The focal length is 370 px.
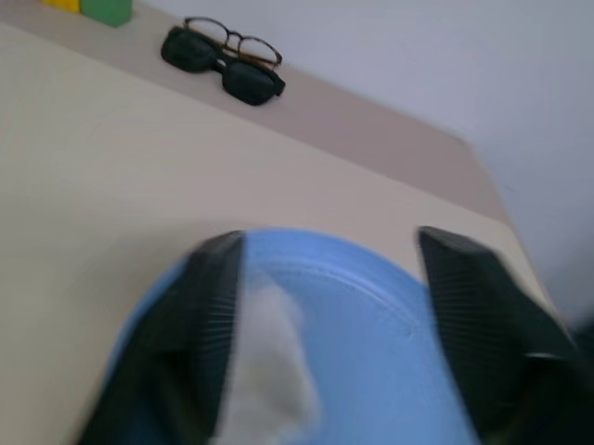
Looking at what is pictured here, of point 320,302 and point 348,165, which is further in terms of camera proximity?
point 348,165

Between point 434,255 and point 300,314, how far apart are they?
0.132 meters

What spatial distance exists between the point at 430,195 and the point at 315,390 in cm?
29.9

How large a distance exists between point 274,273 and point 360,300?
0.060 metres

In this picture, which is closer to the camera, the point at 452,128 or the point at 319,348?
the point at 319,348

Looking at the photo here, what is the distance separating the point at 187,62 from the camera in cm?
41.8

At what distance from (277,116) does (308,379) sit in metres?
0.316

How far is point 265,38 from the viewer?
0.503 m

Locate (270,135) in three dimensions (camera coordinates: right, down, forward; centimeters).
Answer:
(-2.3, -9.0, 38.4)

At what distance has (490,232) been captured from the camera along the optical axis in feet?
1.318

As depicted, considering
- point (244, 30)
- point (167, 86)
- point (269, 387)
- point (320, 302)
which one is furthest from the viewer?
point (244, 30)

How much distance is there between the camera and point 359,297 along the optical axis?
238mm

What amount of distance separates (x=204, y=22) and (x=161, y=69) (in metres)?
0.133

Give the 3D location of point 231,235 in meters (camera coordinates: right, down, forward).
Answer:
(-0.016, 0.004, 0.096)

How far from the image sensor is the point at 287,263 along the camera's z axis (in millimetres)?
233

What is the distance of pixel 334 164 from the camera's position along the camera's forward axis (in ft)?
1.268

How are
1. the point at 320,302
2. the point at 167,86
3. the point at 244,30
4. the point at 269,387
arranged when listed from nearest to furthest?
the point at 269,387 < the point at 320,302 < the point at 167,86 < the point at 244,30

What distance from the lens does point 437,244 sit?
9.1 centimetres

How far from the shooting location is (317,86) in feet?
1.792

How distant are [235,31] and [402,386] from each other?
1.579 feet

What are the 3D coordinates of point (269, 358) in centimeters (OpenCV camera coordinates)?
(-1.2, 6.9, 18.3)

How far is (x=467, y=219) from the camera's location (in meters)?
0.405

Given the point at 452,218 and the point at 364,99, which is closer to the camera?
the point at 452,218
